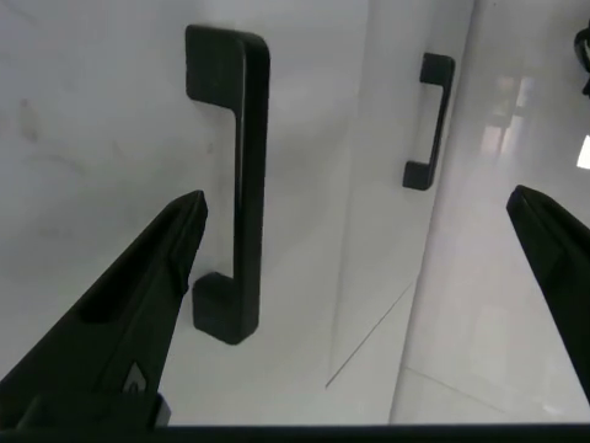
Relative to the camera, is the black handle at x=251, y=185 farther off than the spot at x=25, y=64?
Yes

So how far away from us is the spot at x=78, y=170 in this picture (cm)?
~10 cm

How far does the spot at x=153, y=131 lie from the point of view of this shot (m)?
~0.11 m

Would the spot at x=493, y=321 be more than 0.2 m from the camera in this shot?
Yes

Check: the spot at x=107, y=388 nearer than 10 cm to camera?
Yes

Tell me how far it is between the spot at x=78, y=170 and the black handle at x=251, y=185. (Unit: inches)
~2 in

